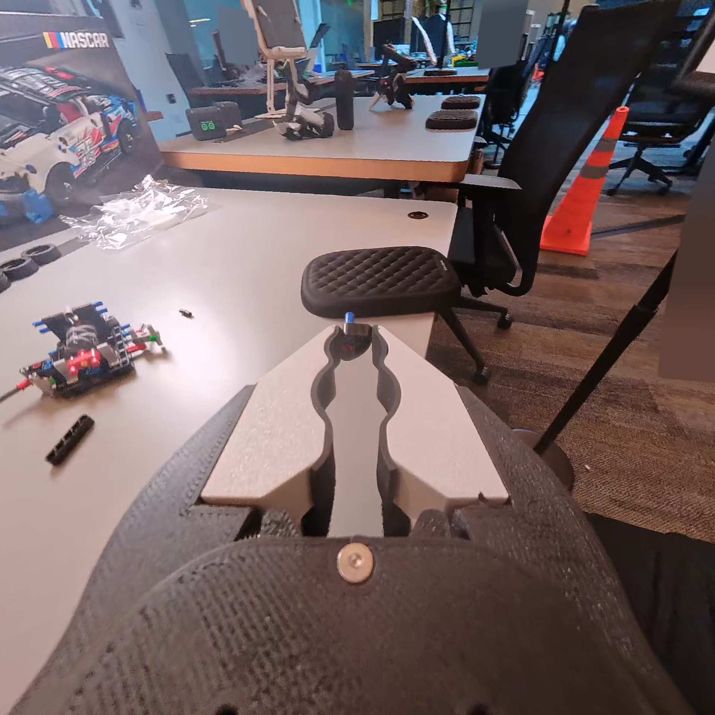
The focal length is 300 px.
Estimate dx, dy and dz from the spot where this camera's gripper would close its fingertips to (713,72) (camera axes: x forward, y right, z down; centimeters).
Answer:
(22.4, 44.7, -34.4)

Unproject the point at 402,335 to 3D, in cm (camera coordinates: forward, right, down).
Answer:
(30.4, 4.5, -2.2)

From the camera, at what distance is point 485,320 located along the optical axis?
1452mm

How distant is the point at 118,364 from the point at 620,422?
4.537 feet

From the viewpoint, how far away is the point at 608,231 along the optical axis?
2088 mm

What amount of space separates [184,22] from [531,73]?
4.97m

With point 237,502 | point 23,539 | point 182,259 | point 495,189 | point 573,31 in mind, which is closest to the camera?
point 237,502

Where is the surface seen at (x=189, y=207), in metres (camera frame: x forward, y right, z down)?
(0.552, -0.309, -0.275)

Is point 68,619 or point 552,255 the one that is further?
point 552,255

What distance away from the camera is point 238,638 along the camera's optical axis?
42 mm

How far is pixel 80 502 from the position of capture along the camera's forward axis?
7.80 inches

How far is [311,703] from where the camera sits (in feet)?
0.12

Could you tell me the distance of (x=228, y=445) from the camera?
75 millimetres

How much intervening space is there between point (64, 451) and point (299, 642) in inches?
10.75

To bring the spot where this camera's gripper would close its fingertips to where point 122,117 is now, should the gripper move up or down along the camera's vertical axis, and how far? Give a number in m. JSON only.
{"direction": "up", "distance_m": 0.427}

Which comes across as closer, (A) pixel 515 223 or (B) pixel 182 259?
(B) pixel 182 259

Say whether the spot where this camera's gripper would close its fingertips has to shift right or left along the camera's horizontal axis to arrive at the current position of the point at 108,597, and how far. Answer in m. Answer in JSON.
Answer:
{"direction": "left", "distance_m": 0.041}

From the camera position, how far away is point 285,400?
90 mm

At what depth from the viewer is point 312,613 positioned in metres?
0.04

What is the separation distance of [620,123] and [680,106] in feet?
4.95

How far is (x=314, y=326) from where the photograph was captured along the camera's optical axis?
1.047 feet

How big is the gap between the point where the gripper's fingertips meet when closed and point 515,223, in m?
1.02

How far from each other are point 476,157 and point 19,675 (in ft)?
10.15

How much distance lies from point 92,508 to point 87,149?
2.113 feet

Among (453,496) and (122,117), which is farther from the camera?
(122,117)

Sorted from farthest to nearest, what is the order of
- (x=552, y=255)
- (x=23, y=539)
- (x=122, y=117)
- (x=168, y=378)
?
1. (x=552, y=255)
2. (x=122, y=117)
3. (x=168, y=378)
4. (x=23, y=539)

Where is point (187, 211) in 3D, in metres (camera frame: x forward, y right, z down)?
(0.546, -0.310, -0.266)
